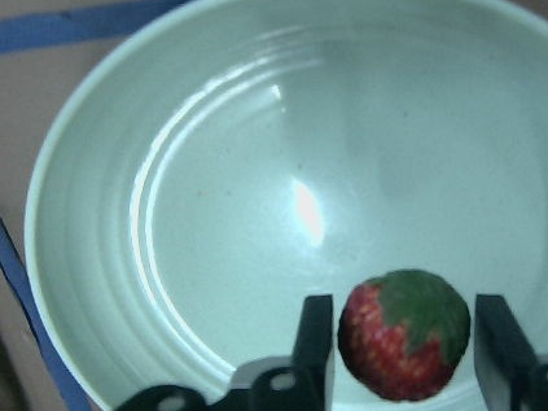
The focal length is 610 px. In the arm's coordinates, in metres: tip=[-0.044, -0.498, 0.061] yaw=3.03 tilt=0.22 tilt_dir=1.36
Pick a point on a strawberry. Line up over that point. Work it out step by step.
Strawberry: pixel (406, 323)
Going straight down, the gripper lands at: (406, 333)
Offset right in the picture ≈ 0.000 m
Offset up in the picture ≈ 0.011 m
Picture right, in the arm's axes = (cos(yaw), sin(yaw)) = (cos(3.03), sin(3.03)) = (-0.994, 0.111)
Picture up, in the arm's axes = (-sin(yaw), cos(yaw)) = (-0.111, -0.994)
Move = offset right × picture right + offset up × picture up = 0.000 × (-0.994, 0.111) + 0.011 × (-0.111, -0.994) = (-0.001, -0.011) m
New position = tip + move = (-0.044, -0.498) + (-0.001, -0.011) = (-0.045, -0.509) m
Distance to move = √((-0.001)² + (-0.011)²) = 0.011 m
Lined up to begin with (within 0.02 m)? 0.011 < 0.02, so yes
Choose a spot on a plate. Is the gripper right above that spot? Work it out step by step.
Plate: pixel (319, 130)
Going straight down, the gripper lands at: (406, 333)
Offset right in the picture ≈ -0.026 m
Offset up in the picture ≈ 0.039 m
Picture right, in the arm's axes = (cos(yaw), sin(yaw)) = (cos(3.03), sin(3.03)) = (-0.994, 0.111)
Picture up, in the arm's axes = (-sin(yaw), cos(yaw)) = (-0.111, -0.994)
Move = offset right × picture right + offset up × picture up = -0.026 × (-0.994, 0.111) + 0.039 × (-0.111, -0.994) = (0.022, -0.042) m
New position = tip + move = (-0.044, -0.498) + (0.022, -0.042) = (-0.022, -0.540) m
Distance to move = √(0.022² + (-0.042)²) = 0.047 m
Lined up (within 0.02 m)? 0.047 ≥ 0.02, so no
